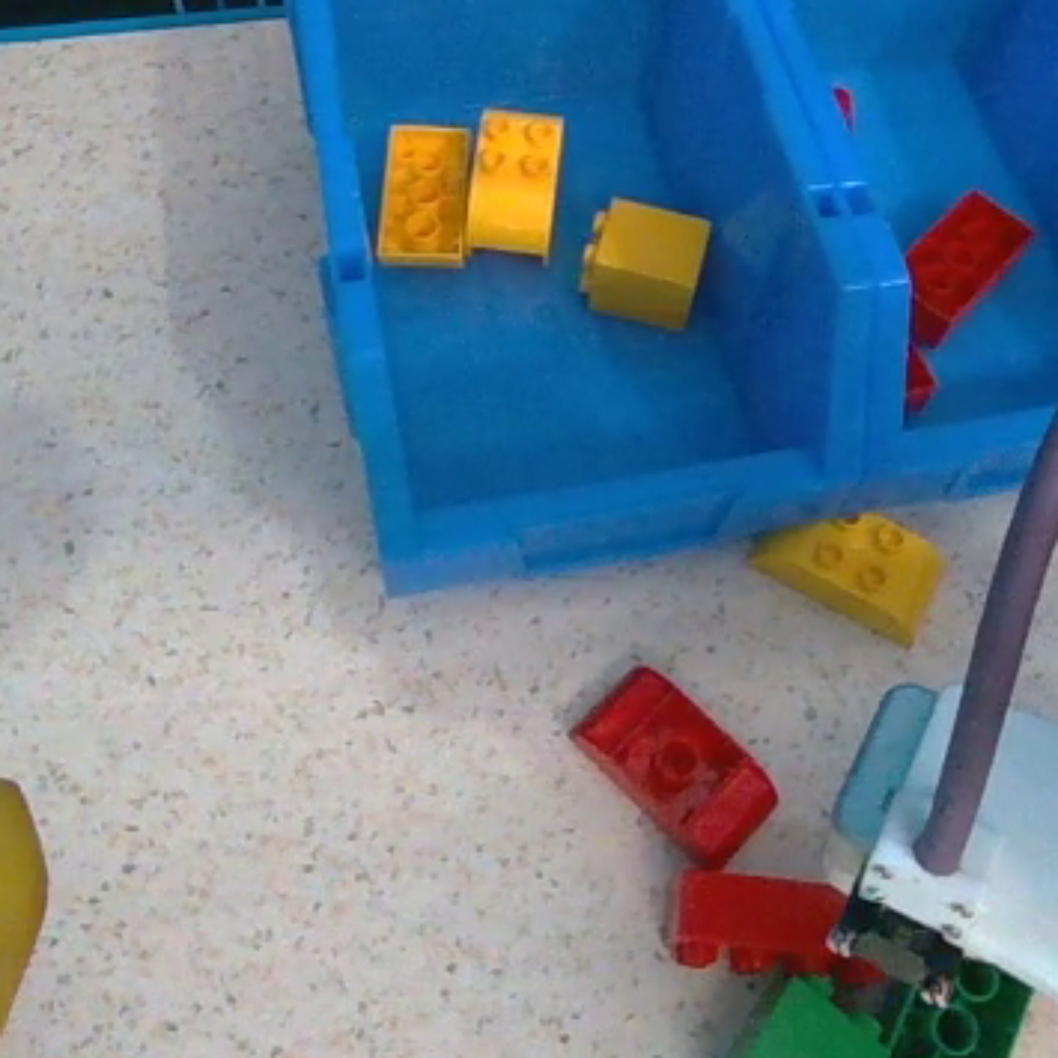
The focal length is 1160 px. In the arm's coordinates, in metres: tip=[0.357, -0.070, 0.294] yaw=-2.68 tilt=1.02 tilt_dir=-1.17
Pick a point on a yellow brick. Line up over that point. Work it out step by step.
Yellow brick: at (853, 567)
Spot straight below the gripper: (506, 1038)
Gap right in the image ≈ 0.110 m
Gap up in the image ≈ 0.143 m
Image right, in the arm's axes = (cos(yaw), sin(yaw)) = (cos(-2.68), sin(-2.68)) = (-0.895, -0.445)
Image up, in the arm's axes = (-sin(yaw), cos(yaw)) = (0.445, -0.895)
Move = gap right × image right + gap up × image up = 0.110 × (-0.895, -0.445) + 0.143 × (0.445, -0.895) = (-0.035, -0.177) m
New position = tip + move = (0.357, -0.070) + (-0.035, -0.177) = (0.322, -0.247) m
Length of the move = √((-0.035)² + (-0.177)²) = 0.180 m
Lined up before moving (within 0.02 m)? 0.180 ≥ 0.02, so no
